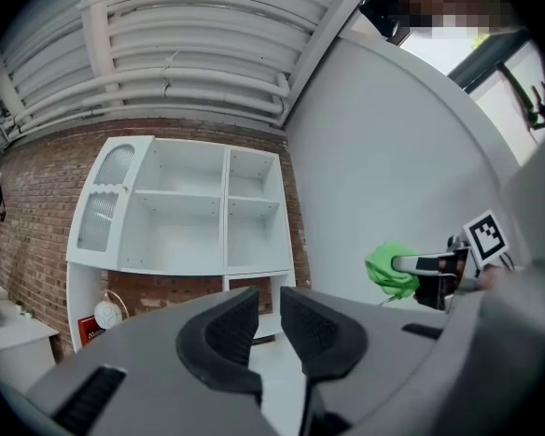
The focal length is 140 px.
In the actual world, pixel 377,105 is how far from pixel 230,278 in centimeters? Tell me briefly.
112.5 cm or so.
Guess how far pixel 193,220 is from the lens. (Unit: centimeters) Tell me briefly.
Close to 74.2 cm.
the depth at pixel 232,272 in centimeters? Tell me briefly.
It's 51.0 cm away.
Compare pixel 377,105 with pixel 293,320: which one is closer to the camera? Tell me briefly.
Pixel 293,320 sits closer.
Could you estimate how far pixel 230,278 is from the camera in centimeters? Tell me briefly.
Around 49.8 cm.
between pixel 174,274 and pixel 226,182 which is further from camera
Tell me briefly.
Pixel 226,182, I'd say.
